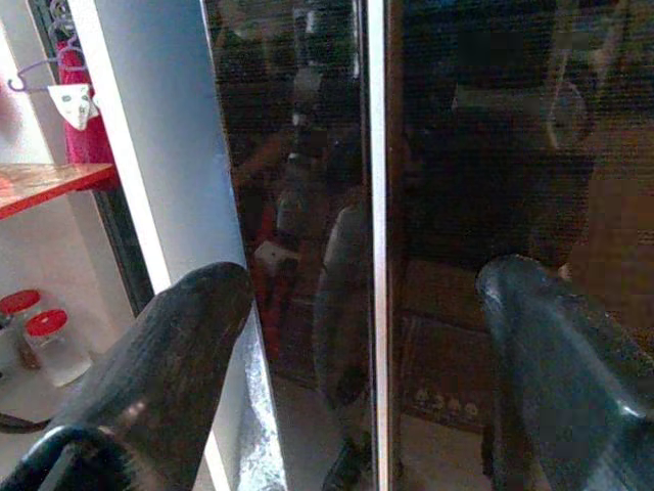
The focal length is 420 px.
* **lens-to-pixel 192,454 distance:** 7 centimeters.
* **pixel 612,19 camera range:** 7 centimeters.
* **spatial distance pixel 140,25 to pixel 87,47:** 3 centimeters.
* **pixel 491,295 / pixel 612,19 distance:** 6 centimeters.
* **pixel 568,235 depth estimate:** 9 centimeters.
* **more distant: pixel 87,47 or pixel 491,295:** Pixel 87,47.
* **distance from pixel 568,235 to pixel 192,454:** 9 centimeters.
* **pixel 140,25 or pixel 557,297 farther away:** Pixel 140,25.
